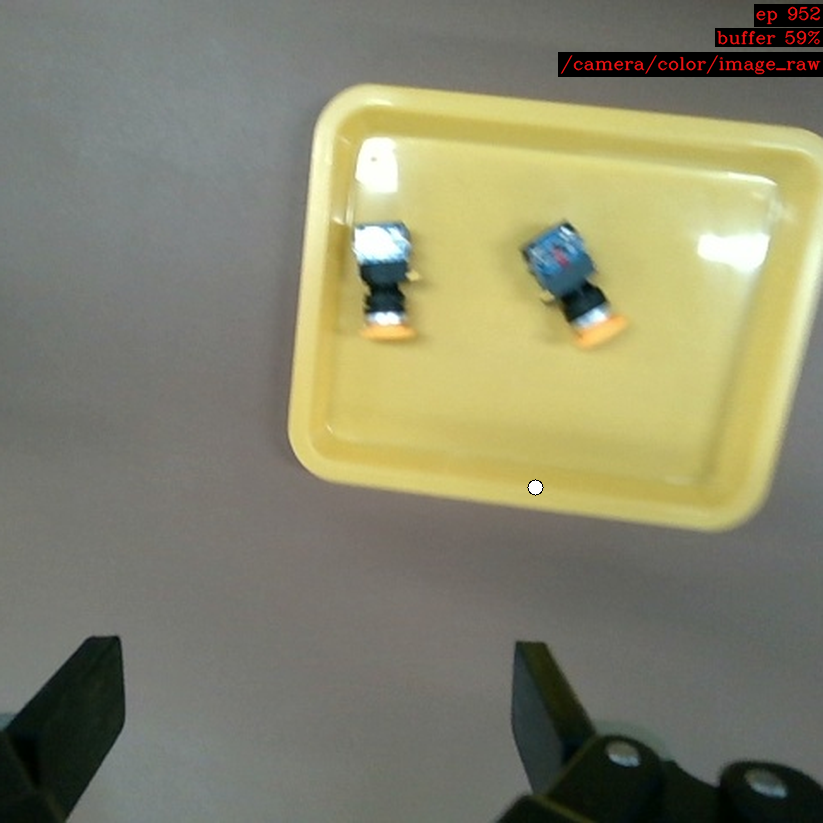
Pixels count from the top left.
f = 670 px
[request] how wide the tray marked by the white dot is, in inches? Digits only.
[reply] 13.3
